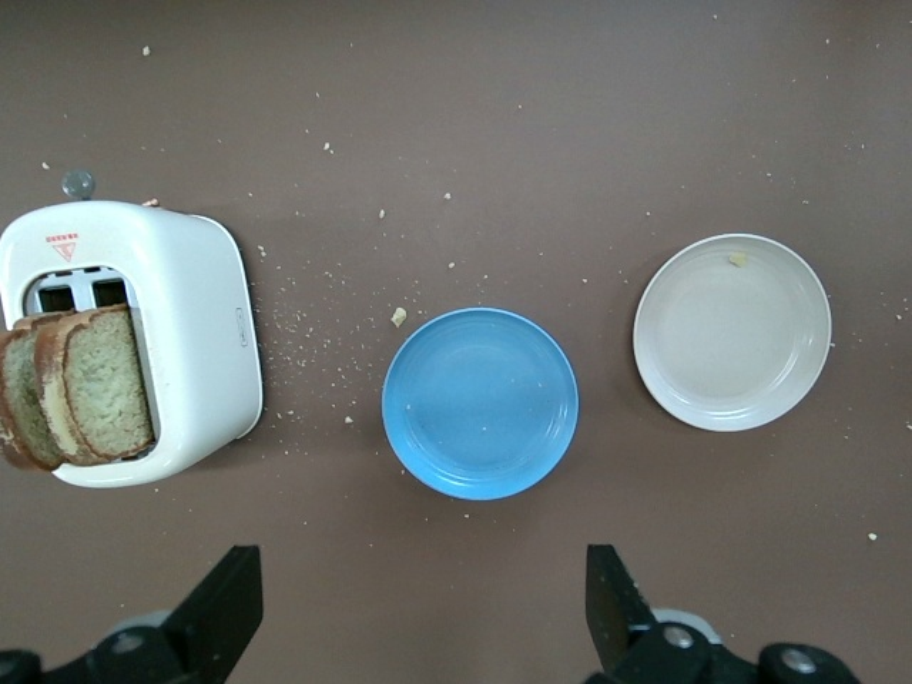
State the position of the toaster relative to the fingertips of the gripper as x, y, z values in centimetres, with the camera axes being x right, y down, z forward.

(-27.4, -13.1, 24.2)

